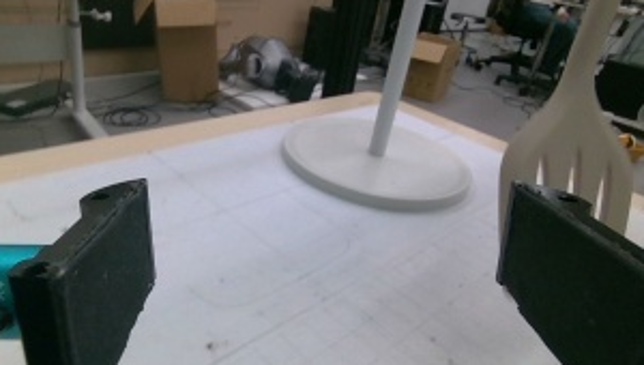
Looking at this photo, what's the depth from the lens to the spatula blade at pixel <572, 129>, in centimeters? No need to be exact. 24
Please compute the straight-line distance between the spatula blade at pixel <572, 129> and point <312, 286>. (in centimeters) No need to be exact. 19
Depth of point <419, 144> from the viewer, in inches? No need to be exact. 23
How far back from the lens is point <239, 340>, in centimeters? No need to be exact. 27
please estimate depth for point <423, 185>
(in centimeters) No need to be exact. 48
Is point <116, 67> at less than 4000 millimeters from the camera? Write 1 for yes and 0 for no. 1
